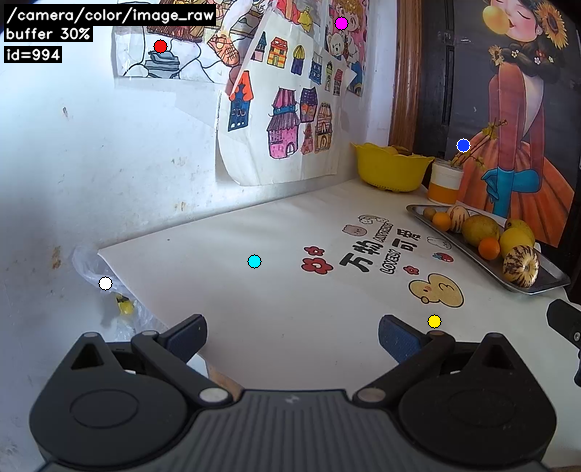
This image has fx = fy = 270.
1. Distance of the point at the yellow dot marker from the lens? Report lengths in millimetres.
191 millimetres
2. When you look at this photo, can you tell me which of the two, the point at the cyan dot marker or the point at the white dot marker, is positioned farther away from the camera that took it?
the point at the cyan dot marker
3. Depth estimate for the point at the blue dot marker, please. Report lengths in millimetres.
747 millimetres
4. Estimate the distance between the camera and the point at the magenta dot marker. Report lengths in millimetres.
407 millimetres
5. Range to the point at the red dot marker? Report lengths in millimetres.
171 millimetres
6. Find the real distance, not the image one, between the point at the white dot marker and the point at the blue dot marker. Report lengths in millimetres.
1017 millimetres
